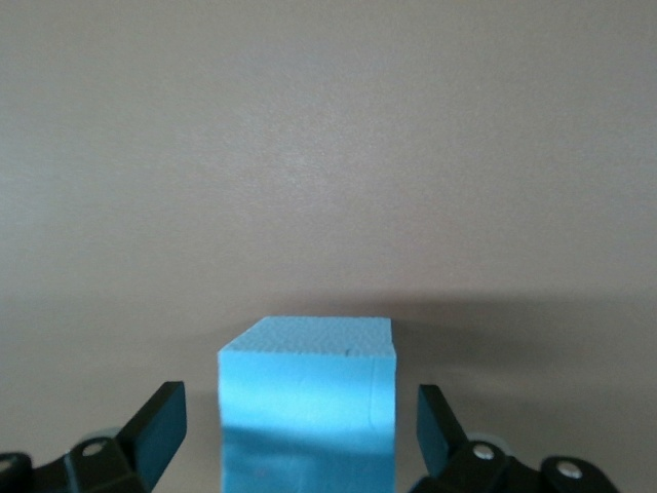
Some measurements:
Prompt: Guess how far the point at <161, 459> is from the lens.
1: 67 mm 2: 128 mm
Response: 2: 128 mm

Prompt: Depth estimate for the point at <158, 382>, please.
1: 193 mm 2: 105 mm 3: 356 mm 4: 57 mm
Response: 1: 193 mm

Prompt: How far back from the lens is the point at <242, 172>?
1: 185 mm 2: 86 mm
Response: 1: 185 mm

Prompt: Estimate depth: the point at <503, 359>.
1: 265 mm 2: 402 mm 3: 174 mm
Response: 3: 174 mm

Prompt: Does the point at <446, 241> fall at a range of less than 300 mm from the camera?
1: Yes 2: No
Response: 1: Yes

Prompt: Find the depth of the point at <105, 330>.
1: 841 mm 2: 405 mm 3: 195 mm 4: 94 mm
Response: 3: 195 mm

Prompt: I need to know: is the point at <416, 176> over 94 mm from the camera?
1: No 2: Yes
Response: 2: Yes

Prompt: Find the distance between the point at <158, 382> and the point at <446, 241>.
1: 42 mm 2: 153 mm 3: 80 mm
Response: 2: 153 mm

